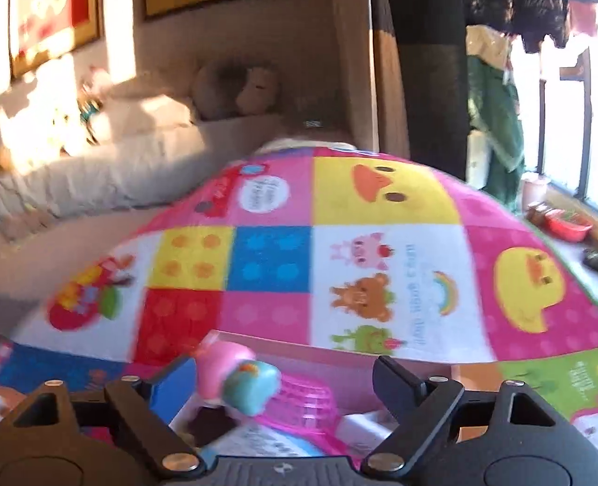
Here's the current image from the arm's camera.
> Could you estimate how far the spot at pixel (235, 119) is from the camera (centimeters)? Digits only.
112.7
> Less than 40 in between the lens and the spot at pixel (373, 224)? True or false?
true
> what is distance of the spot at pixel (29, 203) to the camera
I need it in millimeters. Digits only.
1262
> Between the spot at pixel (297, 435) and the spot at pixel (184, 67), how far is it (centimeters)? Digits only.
133.0
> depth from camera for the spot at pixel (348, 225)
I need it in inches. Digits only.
17.1
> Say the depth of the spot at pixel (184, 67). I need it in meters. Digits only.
1.167
